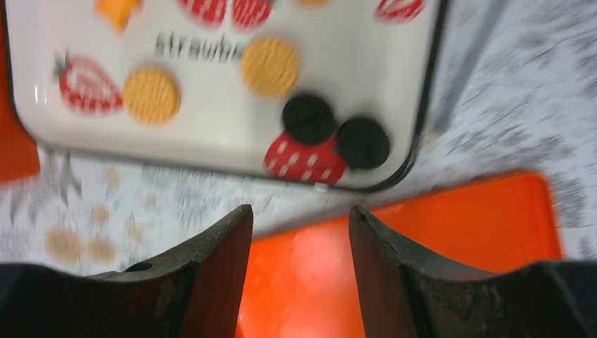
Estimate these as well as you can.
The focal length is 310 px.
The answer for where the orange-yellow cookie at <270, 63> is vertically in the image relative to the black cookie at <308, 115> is up.
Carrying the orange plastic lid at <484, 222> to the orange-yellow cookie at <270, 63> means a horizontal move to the left in the frame.
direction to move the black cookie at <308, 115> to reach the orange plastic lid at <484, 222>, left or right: right
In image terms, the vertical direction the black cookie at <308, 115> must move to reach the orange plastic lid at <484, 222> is down.
